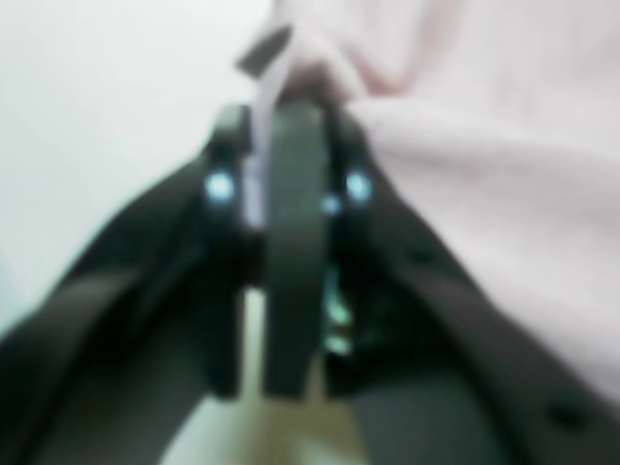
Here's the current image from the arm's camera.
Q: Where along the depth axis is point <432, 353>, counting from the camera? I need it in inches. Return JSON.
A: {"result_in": 3.1}
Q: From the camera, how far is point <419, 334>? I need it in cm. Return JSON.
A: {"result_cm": 8.1}
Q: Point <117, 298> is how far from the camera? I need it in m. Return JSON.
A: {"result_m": 0.076}
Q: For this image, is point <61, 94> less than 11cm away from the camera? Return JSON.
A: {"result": false}
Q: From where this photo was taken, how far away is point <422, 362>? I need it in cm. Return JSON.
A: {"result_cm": 8.1}
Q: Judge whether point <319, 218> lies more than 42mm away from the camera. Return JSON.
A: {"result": true}
